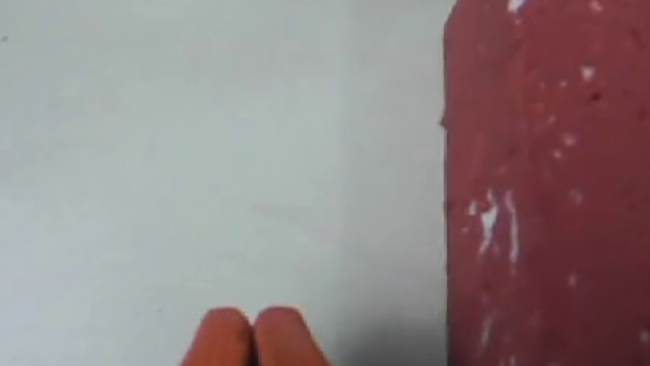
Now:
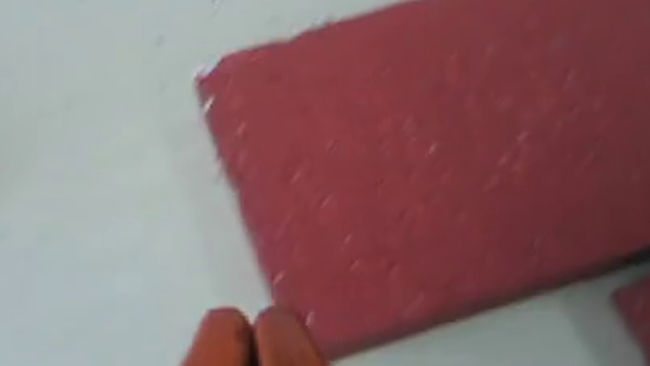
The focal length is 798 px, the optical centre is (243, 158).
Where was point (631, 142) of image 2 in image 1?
out of view
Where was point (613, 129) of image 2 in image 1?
out of view
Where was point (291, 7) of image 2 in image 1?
out of view
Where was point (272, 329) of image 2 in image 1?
on the gripper
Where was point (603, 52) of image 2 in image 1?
out of view
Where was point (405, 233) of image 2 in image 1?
out of view
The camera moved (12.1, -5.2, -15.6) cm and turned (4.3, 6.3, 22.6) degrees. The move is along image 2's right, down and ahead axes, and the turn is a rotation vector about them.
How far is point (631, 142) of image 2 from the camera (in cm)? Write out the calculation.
Match in image 1: out of view, so can't triangulate
Depth ≈ 28.6 cm
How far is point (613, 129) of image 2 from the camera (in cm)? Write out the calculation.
Match in image 1: out of view, so can't triangulate
Depth ≈ 28.8 cm
